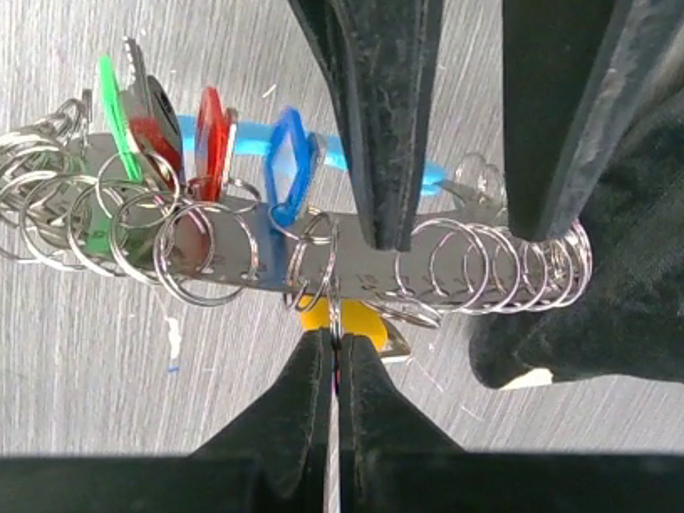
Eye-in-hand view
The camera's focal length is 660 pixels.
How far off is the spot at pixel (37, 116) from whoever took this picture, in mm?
I'd estimate 342 millimeters.
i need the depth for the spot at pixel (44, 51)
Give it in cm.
Looks like 32.9 centimeters.
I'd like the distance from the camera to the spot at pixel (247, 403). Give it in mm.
It's roughly 464 millimeters from the lens.
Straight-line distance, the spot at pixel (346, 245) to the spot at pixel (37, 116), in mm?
The distance is about 255 millimeters.
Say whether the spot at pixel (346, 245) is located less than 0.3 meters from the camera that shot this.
yes
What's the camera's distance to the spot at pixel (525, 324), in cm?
Depth: 41.2 centimeters.
